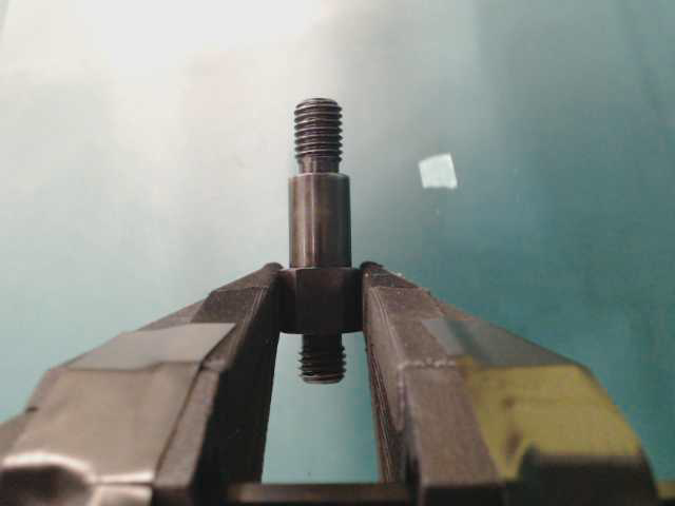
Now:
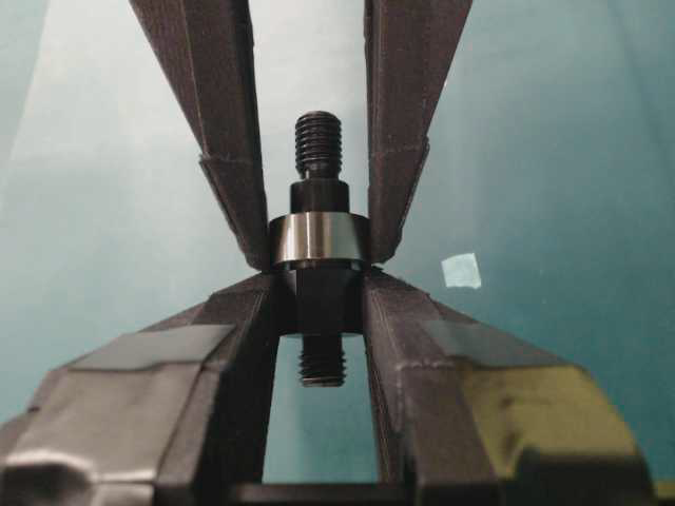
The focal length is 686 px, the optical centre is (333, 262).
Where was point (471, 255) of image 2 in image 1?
[447, 155]
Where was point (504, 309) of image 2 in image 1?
[478, 206]
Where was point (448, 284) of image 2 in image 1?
[425, 184]
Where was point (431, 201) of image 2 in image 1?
[409, 105]
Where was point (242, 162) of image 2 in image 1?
moved
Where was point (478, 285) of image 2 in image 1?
[453, 184]
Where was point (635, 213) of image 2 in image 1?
[607, 112]
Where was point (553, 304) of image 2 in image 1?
[525, 200]
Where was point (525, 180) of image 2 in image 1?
[501, 83]
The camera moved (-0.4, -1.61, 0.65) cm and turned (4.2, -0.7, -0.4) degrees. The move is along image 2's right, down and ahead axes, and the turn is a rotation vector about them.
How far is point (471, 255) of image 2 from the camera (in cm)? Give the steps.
In image 1: (447, 155)
Lens distortion: small
With the camera's turn undone = (447, 155) rotated by (-4.2, 0.7, 0.4) degrees = (455, 207)
Parallax in y = 207 − 255 = -48 px
Pixels from centre = 207 − 262 = -55 px
Depth = (focal length × move down − pixels from centre × move ahead) ÷ parallax = (686 × (-1.61) − (-55) × 0.65) ÷ (-48) = (-1104.46 − (-35.75)) ÷ (-48) = -1068.71 ÷ (-48) = 22.3 cm
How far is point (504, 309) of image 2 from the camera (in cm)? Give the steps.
In image 1: (478, 206)
Lens distortion: small
With the camera's turn undone = (478, 206) rotated by (-4.2, 0.7, 0.4) degrees = (487, 257)
Parallax in y = 257 − 309 = -52 px
Pixels from centre = 257 − 262 = -5 px
Depth = (focal length × move down − pixels from centre × move ahead) ÷ parallax = (686 × (-1.61) − (-5) × 0.65) ÷ (-52) = (-1104.46 − (-3.25)) ÷ (-52) = -1101.21 ÷ (-52) = 21.2 cm
